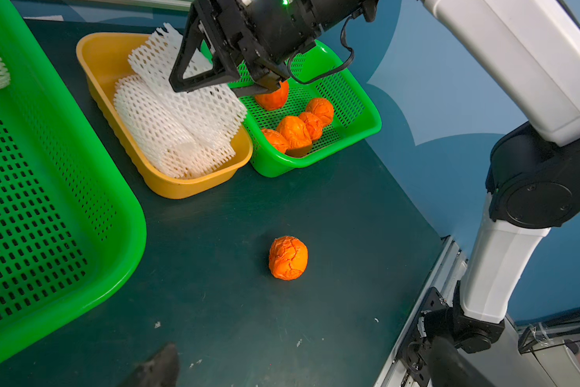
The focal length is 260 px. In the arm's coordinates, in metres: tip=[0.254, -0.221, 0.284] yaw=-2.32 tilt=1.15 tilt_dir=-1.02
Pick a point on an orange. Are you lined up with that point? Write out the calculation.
Orange: at (289, 254)
Where the gripper would land if lowered vertically: (177, 368)
Error right in the image ≈ 0.112 m
Error up in the image ≈ 0.130 m
Image right, in the arm's axes = (cos(yaw), sin(yaw)) = (cos(-2.32), sin(-2.32)) = (-0.681, -0.732)
Image up, in the arm's axes = (-sin(yaw), cos(yaw)) = (0.732, -0.681)
Move = error right * image right + error up * image up = 0.112 * (-0.681, -0.732) + 0.130 * (0.732, -0.681) = (0.019, -0.171) m
New position = tip + move = (0.254, -0.221) + (0.019, -0.171) = (0.273, -0.392) m
Length of the move = sqrt(0.019^2 + (-0.171)^2) = 0.172 m
Lined up (within 0.02 m)? 0.172 >= 0.02, so no
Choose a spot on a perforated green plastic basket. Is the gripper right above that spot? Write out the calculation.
Perforated green plastic basket: at (39, 219)
Where the gripper would land if lowered vertically: (177, 368)
Error right in the image ≈ -0.172 m
Error up in the image ≈ 0.123 m
Image right, in the arm's axes = (cos(yaw), sin(yaw)) = (cos(-2.32), sin(-2.32)) = (-0.681, -0.732)
Image up, in the arm's axes = (-sin(yaw), cos(yaw)) = (0.732, -0.681)
Move = error right * image right + error up * image up = -0.172 * (-0.681, -0.732) + 0.123 * (0.732, -0.681) = (0.207, 0.042) m
New position = tip + move = (0.254, -0.221) + (0.207, 0.042) = (0.461, -0.179) m
Length of the move = sqrt(0.207^2 + 0.042^2) = 0.211 m
Lined up (within 0.02 m)? 0.211 >= 0.02, so no
